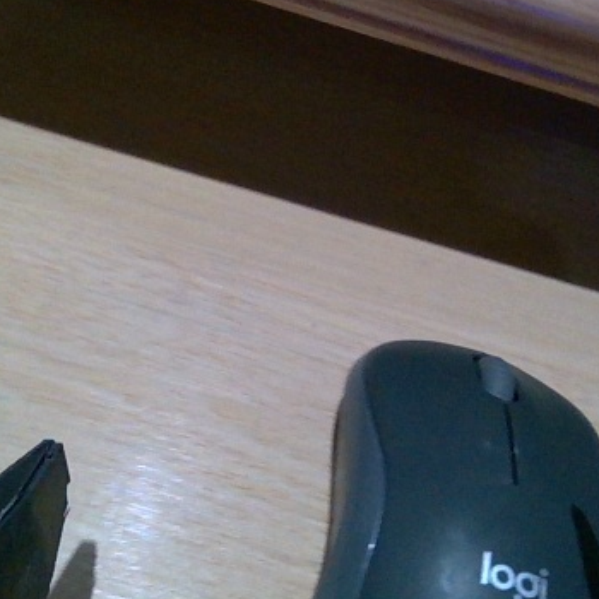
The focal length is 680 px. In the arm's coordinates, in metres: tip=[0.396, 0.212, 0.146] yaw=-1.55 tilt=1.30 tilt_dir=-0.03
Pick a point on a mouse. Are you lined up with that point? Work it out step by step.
Mouse: pixel (469, 563)
Going straight down, the gripper lands at: (280, 588)
Gap right in the image ≈ 0.024 m
Gap up in the image ≈ -0.007 m (measured parallel to the ground, though from here the point appears above the landing spot)
Image right, in the arm's axes = (cos(yaw), sin(yaw)) = (cos(-1.55), sin(-1.55)) = (0.021, -1.000)
Image up, in the arm's axes = (-sin(yaw), cos(yaw)) = (1.000, 0.021)
Move = gap right × image right + gap up × image up = 0.024 × (0.021, -1.000) + (-0.007) × (1.000, 0.021) = (-0.006, -0.024) m
Goal = tip + move = (0.396, 0.212) + (-0.006, -0.024) = (0.390, 0.188) m
Distance to move = √((-0.006)² + (-0.024)²) = 0.025 m
Lined up (within 0.02 m)? 0.025 ≥ 0.02, so no
